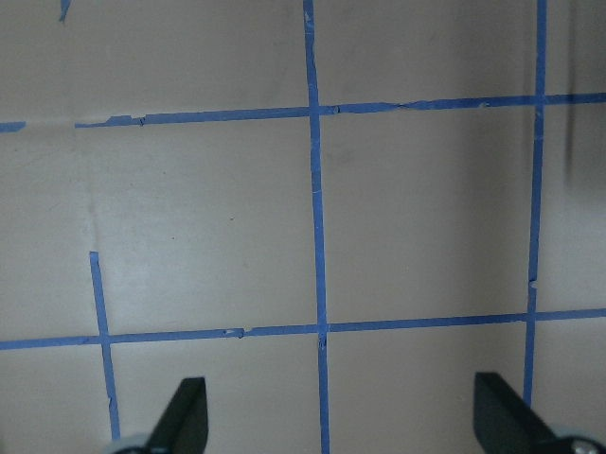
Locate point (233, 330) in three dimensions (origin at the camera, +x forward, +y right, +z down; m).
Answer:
(0.495, -0.085, 0.120)

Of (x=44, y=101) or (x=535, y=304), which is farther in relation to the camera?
(x=535, y=304)

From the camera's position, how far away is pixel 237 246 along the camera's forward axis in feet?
1.572

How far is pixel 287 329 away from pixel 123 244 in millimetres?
203

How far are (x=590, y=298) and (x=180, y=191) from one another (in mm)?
474

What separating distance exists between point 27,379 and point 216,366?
0.713 ft

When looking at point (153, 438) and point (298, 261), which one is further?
point (298, 261)

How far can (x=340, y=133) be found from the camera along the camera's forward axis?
1.514 ft

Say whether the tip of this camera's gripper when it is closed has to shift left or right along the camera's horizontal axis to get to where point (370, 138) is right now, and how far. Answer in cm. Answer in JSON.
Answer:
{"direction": "right", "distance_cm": 5.5}

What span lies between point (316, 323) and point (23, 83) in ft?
1.313

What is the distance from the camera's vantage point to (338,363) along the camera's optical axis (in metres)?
0.504

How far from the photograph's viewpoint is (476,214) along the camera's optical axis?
478 millimetres

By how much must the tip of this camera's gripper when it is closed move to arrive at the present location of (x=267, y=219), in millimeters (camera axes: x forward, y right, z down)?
(315, -55, -65)

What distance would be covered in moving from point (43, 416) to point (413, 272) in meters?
0.460

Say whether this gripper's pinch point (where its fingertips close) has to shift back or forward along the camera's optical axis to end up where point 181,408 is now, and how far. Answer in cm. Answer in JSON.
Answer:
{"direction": "back", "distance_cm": 3.6}

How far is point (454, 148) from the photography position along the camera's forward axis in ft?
1.528

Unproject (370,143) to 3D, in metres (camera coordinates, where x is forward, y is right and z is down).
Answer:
(0.463, 0.066, -0.086)

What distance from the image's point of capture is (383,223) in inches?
18.81

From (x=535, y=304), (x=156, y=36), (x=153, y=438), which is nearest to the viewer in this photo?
(x=153, y=438)

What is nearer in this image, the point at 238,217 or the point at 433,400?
the point at 238,217

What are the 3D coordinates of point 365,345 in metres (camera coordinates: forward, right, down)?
(0.500, 0.064, 0.139)

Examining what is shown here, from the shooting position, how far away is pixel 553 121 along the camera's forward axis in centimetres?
46.3

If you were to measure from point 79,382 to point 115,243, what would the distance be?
0.172m

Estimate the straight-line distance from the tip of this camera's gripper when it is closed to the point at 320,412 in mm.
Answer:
389

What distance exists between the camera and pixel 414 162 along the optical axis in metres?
0.467

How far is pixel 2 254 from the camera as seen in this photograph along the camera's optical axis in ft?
1.559

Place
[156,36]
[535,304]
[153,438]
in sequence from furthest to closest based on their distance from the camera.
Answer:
[535,304], [156,36], [153,438]
